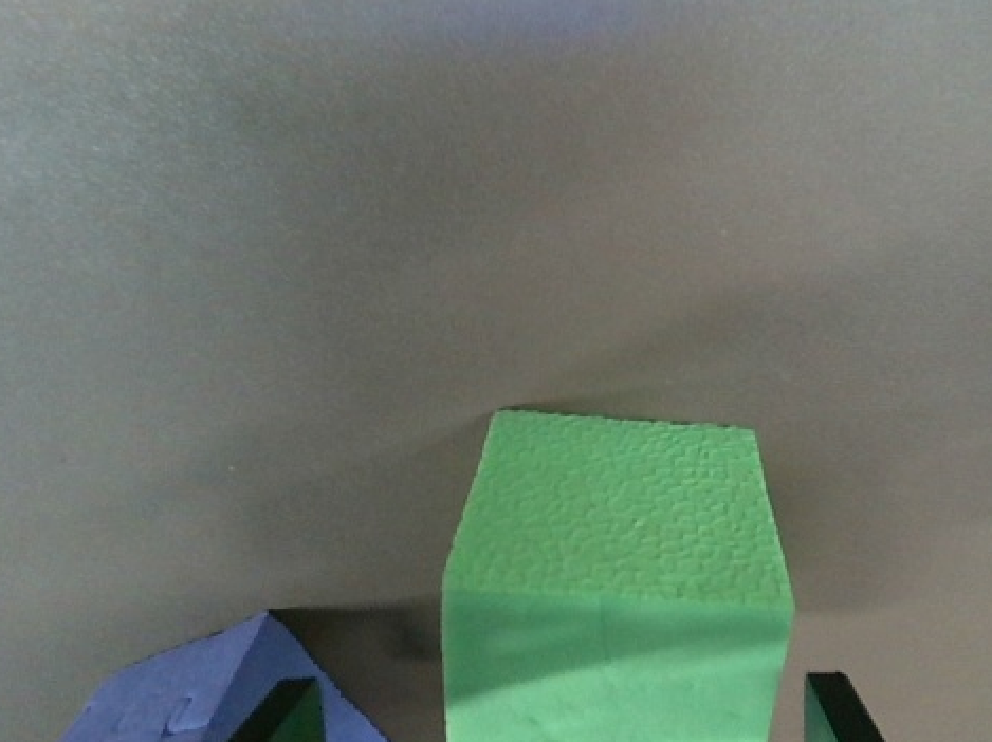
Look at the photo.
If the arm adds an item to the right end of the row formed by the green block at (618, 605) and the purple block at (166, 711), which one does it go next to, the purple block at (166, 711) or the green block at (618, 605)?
the green block

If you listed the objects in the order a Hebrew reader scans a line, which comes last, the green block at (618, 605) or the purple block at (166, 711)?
the purple block

